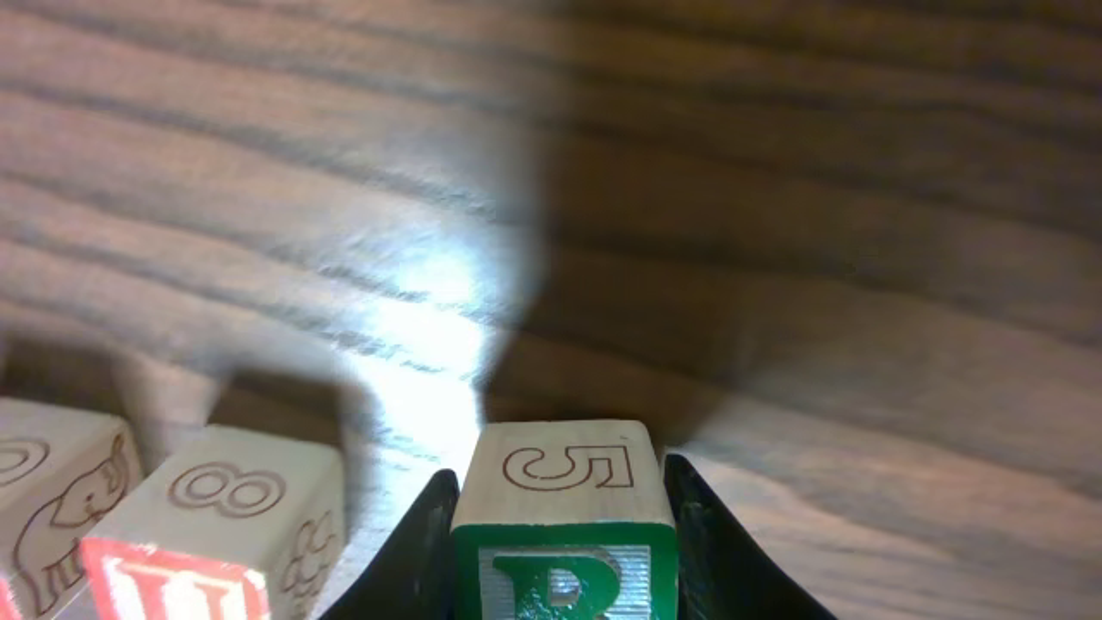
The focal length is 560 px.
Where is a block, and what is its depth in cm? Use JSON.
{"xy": [563, 536], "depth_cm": 7.4}
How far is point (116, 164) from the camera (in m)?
0.093
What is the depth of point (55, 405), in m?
0.117
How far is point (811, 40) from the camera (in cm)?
7.5
